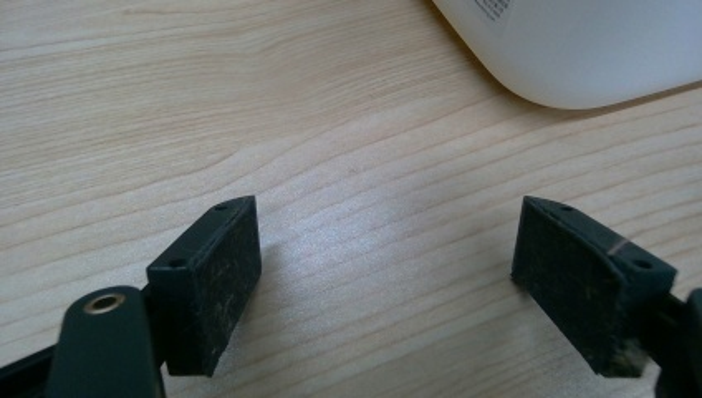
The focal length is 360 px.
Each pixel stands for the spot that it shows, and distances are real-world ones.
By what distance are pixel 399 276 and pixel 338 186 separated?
4.0 centimetres

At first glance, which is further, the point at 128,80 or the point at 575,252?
the point at 128,80

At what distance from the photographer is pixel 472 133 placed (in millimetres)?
146

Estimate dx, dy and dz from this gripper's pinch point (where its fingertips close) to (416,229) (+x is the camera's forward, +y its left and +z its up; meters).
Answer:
(0.014, -0.013, -0.003)

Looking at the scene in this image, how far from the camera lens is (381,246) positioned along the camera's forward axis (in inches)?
4.90

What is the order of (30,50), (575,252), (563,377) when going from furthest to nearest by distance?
(30,50), (563,377), (575,252)

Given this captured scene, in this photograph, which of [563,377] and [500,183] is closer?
[563,377]

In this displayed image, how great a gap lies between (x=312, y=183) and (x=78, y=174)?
88 millimetres

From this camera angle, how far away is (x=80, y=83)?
15.5 centimetres

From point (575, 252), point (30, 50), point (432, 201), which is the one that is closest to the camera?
point (575, 252)

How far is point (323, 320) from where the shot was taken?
11.3 cm

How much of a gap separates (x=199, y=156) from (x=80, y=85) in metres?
0.069

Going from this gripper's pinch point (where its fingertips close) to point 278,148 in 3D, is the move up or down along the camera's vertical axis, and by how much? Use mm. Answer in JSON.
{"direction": "up", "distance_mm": 27}

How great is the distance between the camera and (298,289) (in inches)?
4.62

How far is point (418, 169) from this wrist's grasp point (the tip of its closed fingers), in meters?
0.035

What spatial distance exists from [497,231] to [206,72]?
5.46 inches

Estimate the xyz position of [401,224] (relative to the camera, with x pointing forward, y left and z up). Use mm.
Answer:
(128, -18, -9)

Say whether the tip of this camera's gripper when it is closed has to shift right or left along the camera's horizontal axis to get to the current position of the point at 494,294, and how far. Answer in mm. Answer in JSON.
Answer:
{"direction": "right", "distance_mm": 37}

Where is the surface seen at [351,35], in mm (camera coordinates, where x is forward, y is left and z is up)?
(171, 0, 78)

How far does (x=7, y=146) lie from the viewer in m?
0.138

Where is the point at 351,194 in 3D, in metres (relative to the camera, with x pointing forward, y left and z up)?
(0.133, 0.000, 0.002)

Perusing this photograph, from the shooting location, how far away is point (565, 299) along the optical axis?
3.15 inches

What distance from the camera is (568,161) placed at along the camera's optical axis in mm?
141

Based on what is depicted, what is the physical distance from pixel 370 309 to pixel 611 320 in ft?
0.214

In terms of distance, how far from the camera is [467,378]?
0.348 ft

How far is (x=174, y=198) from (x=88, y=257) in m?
0.033
